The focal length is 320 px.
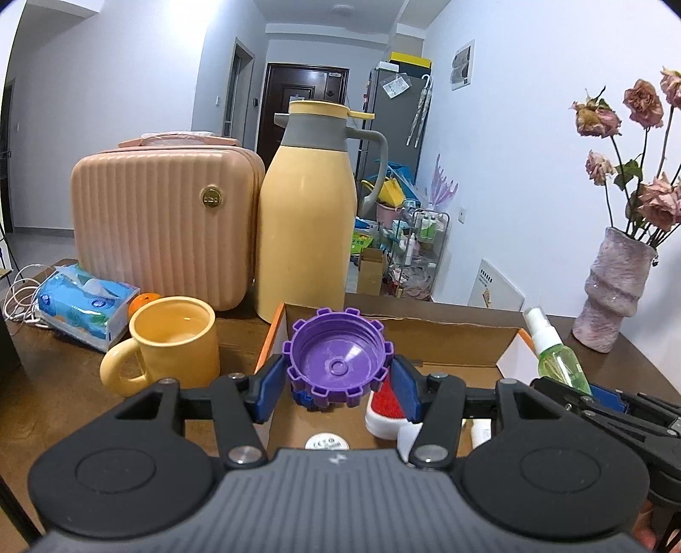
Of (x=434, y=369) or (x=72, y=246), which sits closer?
(x=434, y=369)

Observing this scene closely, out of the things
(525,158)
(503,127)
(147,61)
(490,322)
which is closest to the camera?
(490,322)

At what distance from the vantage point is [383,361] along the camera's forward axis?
0.141 meters

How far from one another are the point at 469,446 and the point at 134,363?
0.390m

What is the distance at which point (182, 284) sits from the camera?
0.410m

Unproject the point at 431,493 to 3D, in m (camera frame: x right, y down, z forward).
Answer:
(0.017, 0.038, 0.047)

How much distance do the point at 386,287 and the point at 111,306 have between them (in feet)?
6.786

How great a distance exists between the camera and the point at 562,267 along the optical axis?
0.877 m

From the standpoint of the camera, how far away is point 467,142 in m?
1.698

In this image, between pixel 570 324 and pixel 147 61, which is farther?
pixel 147 61

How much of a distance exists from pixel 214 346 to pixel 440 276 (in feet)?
6.112

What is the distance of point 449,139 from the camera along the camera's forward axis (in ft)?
6.503

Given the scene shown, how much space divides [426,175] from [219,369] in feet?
8.247

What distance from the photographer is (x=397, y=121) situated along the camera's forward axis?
2.571 m

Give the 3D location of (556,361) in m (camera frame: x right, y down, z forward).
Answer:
(0.148, 0.053, 0.176)

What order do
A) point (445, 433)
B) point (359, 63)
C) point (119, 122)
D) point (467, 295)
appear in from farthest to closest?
point (359, 63)
point (119, 122)
point (467, 295)
point (445, 433)

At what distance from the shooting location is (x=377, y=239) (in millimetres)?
2655

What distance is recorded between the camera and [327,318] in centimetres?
16.2

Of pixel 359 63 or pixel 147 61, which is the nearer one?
pixel 147 61

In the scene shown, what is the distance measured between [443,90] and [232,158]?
96.14 inches

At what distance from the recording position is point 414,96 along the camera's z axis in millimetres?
2460

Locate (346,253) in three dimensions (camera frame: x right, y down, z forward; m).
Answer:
(0.010, -0.042, 0.448)

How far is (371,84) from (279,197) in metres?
2.677
